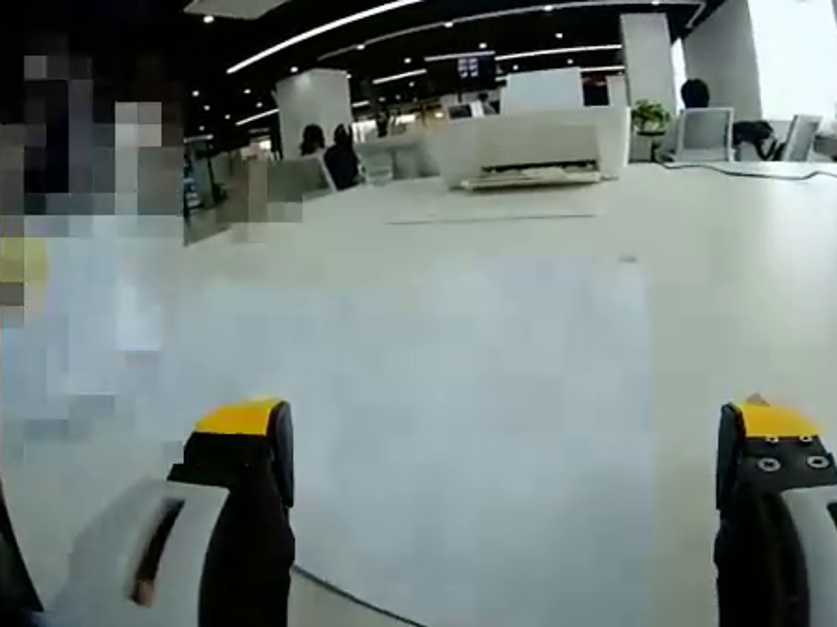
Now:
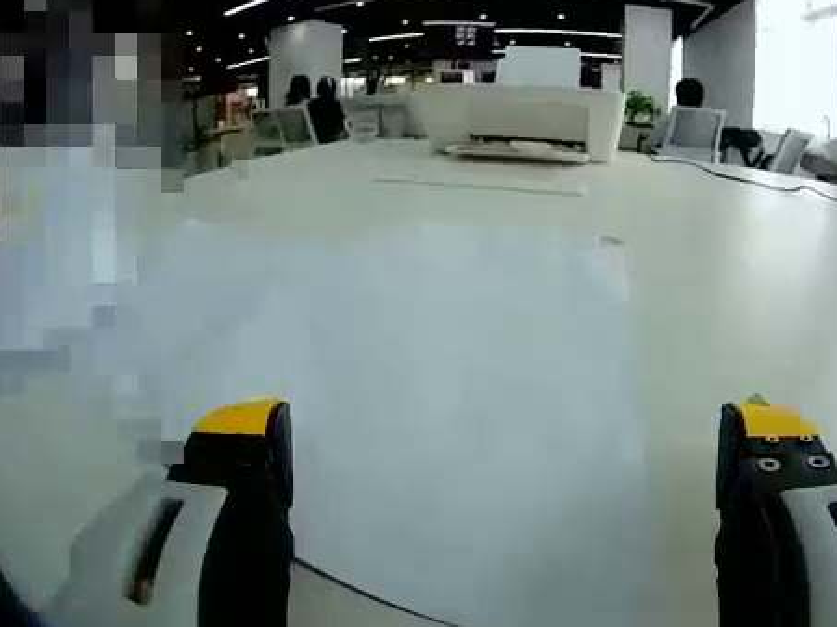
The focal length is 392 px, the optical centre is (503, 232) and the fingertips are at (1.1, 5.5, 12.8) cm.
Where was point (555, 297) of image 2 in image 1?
[572, 320]
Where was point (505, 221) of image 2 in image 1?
[522, 251]
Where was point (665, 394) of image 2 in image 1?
[676, 402]
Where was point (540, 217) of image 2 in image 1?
[555, 241]
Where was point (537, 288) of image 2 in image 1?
[554, 313]
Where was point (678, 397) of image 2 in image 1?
[689, 403]
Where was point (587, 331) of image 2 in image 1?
[603, 348]
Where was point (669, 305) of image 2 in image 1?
[684, 312]
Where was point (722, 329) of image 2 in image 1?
[738, 329]
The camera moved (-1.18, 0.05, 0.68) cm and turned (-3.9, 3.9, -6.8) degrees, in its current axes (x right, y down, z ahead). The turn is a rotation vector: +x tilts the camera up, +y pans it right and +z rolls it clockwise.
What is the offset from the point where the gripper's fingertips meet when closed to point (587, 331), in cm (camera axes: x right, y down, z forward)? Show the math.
In image 1: (603, 348)
Lens distortion: small
With the camera's turn undone = (603, 348) rotated by (3.9, -3.9, 6.8) degrees = (561, 327)
Disparity in x = 561 − 587 = -26 px
Pixels from centre = 561 − 503 = 58 px
Depth = (focal length × move right − pixels from centre × move ahead) ÷ disparity = (392 × (-1.18) − 58 × 0.68) ÷ (-26) = (-462.56 − 39.44) ÷ (-26) = -502 ÷ (-26) = 19.3 cm
Right of the camera ≈ 4.3 cm
Down from the camera ≈ 5.0 cm
From the fingertips = (right, down, depth) − fingertips = (4.3, 5.0, 19.3) − (1.1, 5.5, 12.8) = (3.2, -0.5, 6.5) cm
Between the fingers? no
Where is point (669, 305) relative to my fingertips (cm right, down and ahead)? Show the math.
In image 1: (684, 312)
Lens distortion: large, but it has little effect on this depth
With the camera's turn undone = (684, 312) rotated by (3.9, -3.9, 6.8) degrees = (642, 301)
Disparity in x = 642 − 669 = -27 px
Pixels from centre = 642 − 503 = 139 px
Depth = (focal length × move right − pixels from centre × move ahead) ÷ disparity = (392 × (-1.18) − 139 × 0.68) ÷ (-27) = (-462.56 − 94.52) ÷ (-27) = -557.08 ÷ (-27) = 20.6 cm
Right of the camera ≈ 9.4 cm
Down from the camera ≈ 4.1 cm
From the fingertips = (right, down, depth) − fingertips = (9.4, 4.1, 20.6) − (1.1, 5.5, 12.8) = (8.3, -1.4, 7.8) cm
Between the fingers? no
